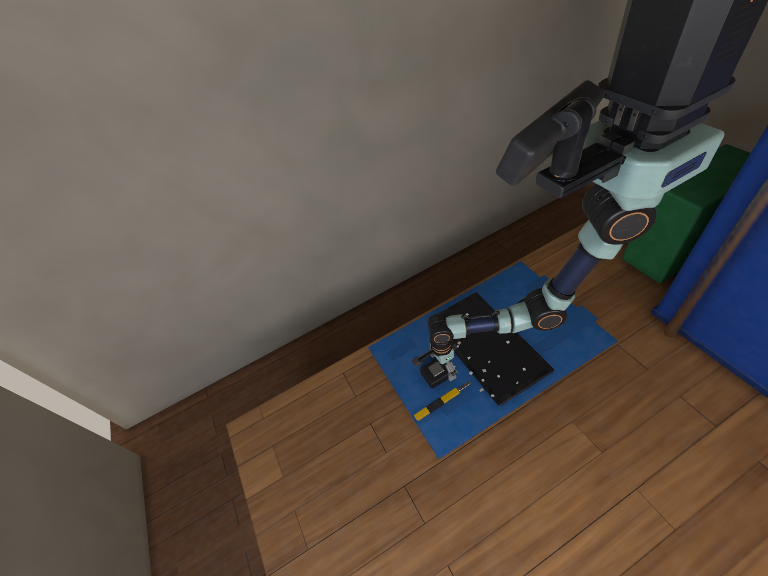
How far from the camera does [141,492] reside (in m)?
2.214

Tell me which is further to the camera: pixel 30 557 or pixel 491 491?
pixel 30 557

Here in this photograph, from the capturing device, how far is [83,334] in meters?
1.960

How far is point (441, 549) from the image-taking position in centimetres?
121.8

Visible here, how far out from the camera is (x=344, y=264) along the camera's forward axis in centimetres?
253.4

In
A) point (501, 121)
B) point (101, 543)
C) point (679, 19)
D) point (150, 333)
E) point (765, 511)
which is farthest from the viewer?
point (501, 121)

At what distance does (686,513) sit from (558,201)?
8.341 feet

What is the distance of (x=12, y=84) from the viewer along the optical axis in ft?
4.222

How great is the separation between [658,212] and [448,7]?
131.1cm

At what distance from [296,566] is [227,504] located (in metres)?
1.077

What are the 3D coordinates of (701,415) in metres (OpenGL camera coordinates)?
(1.093, -0.439, -1.341)

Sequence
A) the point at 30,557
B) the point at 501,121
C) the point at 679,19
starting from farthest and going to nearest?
the point at 501,121, the point at 30,557, the point at 679,19

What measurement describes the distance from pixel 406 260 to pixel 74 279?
74.30 inches

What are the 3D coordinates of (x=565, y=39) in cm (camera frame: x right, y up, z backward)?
(105.4, 144.3, -226.3)

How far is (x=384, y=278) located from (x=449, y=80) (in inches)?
51.98

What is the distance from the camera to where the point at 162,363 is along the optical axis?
231.9 cm

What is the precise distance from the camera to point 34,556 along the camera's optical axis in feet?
4.707

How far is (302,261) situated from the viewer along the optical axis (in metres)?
2.349

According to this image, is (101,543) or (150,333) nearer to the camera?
(101,543)

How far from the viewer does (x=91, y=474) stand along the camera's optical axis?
1.916 metres

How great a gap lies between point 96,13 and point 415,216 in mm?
1785

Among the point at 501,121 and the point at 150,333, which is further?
the point at 501,121

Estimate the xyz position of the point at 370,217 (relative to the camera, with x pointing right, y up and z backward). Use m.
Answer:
(-0.083, 0.433, -2.391)
